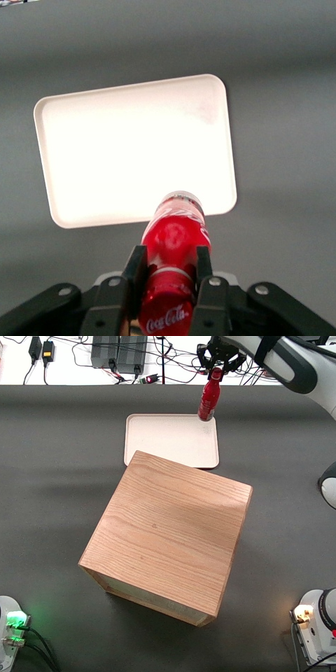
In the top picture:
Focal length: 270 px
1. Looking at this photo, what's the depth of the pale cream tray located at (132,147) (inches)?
21.1 in from the camera.
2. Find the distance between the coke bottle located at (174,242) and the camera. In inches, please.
I'd estimate 6.1 in.
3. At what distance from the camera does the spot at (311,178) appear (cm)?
I'd estimate 50.0 cm.
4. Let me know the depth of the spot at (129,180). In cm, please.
Depth: 54.4 cm.
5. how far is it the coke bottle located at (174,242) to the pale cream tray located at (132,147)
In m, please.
approx 0.396 m
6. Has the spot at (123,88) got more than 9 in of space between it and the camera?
Yes
